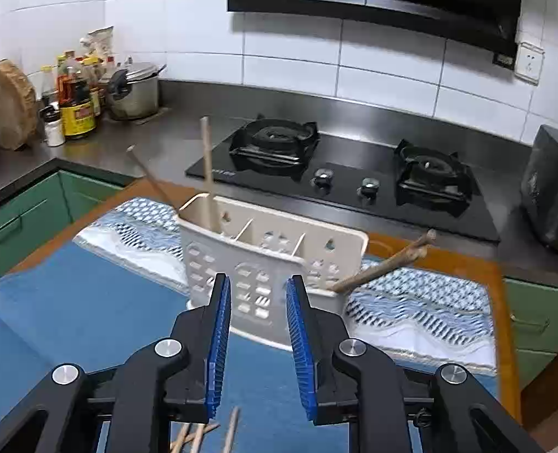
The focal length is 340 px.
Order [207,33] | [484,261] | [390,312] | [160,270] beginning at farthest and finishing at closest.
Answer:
[207,33] > [484,261] > [160,270] > [390,312]

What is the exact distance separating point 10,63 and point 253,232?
3.328ft

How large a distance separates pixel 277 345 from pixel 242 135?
0.637m

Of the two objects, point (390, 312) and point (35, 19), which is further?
point (35, 19)

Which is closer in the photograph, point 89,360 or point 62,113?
point 89,360

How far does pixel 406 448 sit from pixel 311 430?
0.297m

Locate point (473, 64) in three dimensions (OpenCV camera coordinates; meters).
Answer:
(0.613, -0.480, 0.826)

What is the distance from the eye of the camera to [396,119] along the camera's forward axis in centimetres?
98.8

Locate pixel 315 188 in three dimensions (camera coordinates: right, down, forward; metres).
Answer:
(0.084, -0.085, 0.764)

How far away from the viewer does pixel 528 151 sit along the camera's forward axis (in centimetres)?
88.3

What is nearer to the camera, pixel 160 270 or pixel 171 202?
pixel 160 270

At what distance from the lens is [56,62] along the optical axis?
0.908 metres

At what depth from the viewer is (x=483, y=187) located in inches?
33.30

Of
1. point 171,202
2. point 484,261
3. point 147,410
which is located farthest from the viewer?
point 171,202

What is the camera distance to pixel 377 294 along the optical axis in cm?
46.4

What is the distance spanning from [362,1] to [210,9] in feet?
1.719

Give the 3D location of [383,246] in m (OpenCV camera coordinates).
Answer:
(0.186, 0.037, 0.581)

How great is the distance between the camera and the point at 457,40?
0.757m

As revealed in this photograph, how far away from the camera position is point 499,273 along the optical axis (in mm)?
528

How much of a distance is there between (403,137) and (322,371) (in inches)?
41.68

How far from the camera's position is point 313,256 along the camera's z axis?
1.215 feet

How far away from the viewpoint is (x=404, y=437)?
0.055 m

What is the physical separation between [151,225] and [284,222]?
0.962ft
